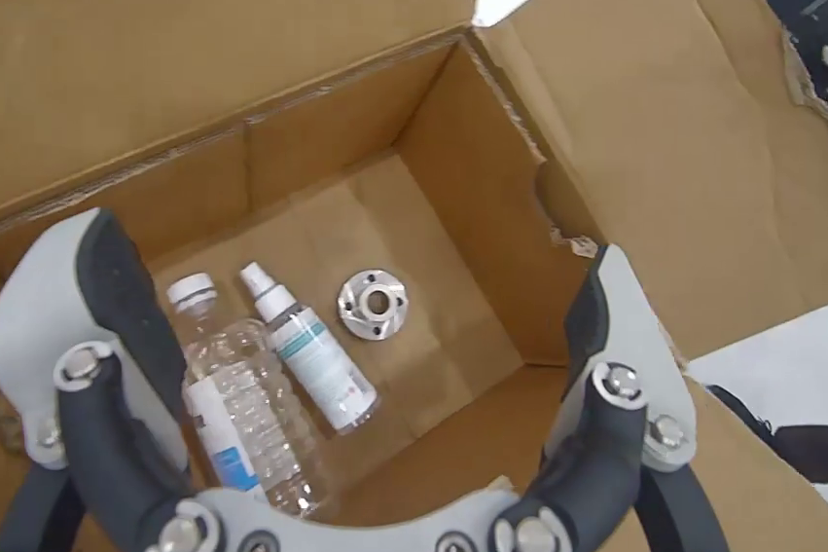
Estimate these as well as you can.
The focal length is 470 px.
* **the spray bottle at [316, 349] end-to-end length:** 139 mm
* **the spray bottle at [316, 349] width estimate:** 38 mm
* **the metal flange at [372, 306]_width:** 55 mm
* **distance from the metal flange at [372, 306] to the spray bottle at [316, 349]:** 64 mm
